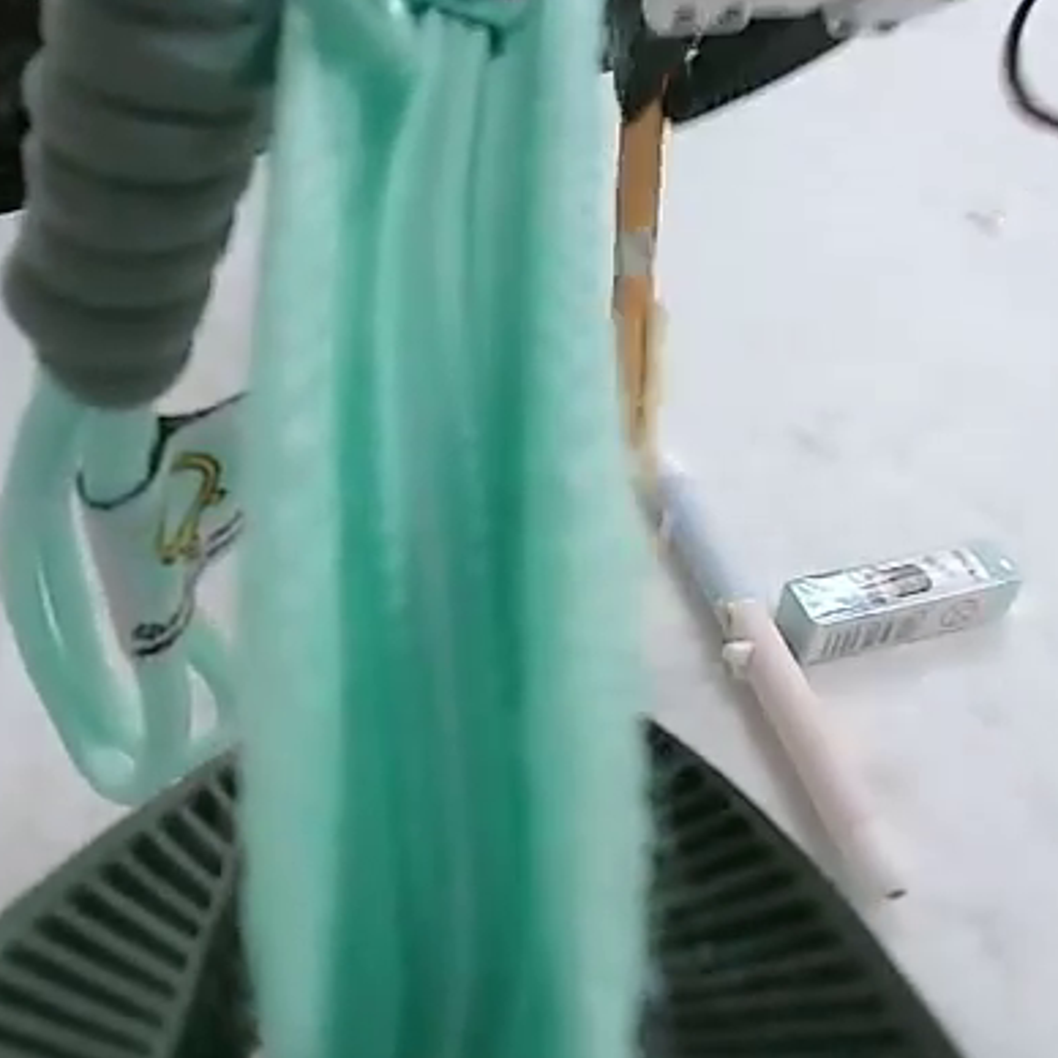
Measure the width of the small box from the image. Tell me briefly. About 21 mm.
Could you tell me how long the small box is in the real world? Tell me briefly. Somewhere around 60 mm.
